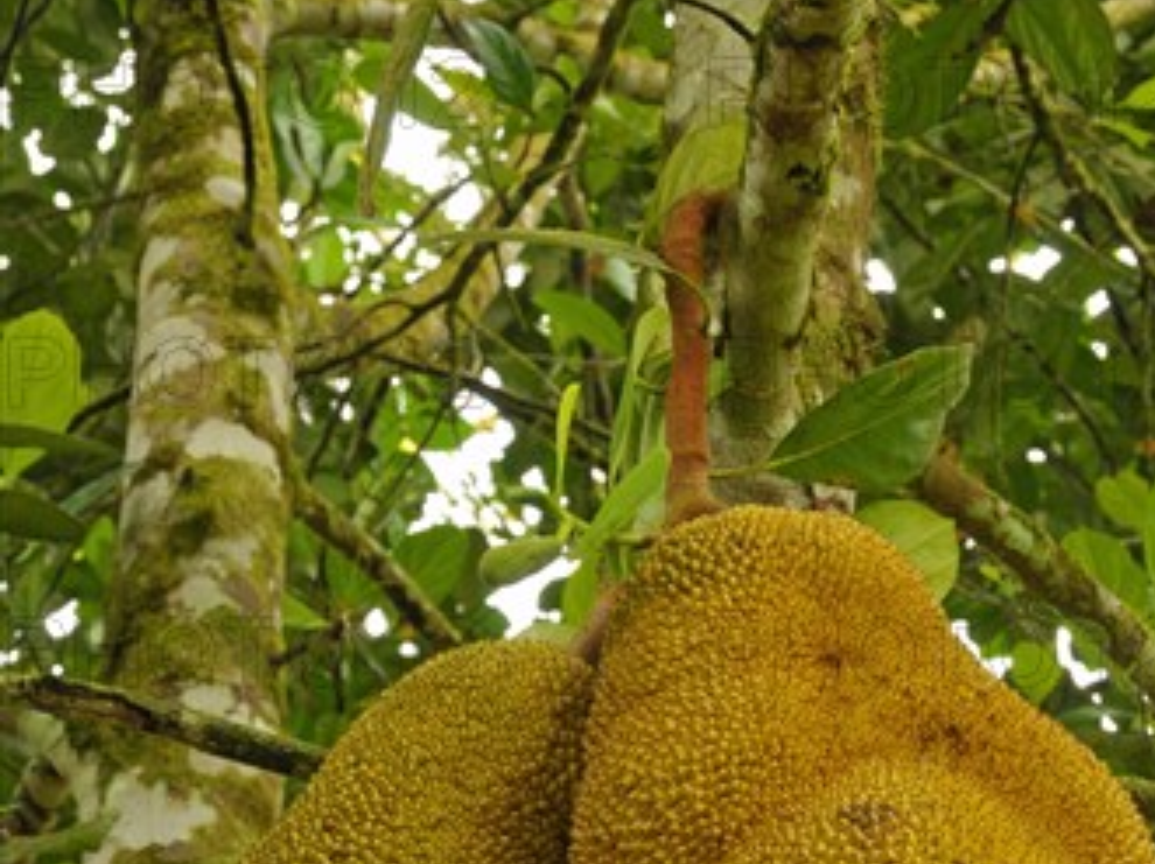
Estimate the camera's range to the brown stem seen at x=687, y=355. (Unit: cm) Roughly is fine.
165 cm

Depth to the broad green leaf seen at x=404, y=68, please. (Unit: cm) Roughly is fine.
162 cm

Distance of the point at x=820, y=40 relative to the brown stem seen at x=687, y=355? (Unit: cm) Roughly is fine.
20 cm

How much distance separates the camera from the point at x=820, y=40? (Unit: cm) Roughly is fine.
149 cm

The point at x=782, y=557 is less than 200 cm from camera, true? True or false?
true

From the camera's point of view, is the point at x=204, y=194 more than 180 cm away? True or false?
true

